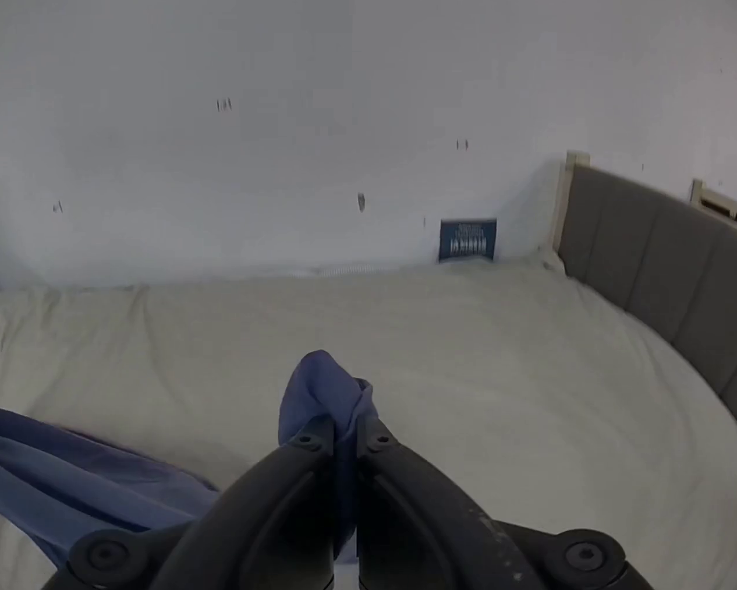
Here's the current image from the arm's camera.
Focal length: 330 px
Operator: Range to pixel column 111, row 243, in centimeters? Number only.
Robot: 80
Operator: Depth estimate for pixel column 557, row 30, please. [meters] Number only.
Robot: 0.64
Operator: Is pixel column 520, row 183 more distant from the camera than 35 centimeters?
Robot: yes
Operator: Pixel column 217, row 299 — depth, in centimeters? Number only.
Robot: 74
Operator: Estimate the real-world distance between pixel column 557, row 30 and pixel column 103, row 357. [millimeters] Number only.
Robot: 1409
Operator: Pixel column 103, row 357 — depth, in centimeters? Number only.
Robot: 52
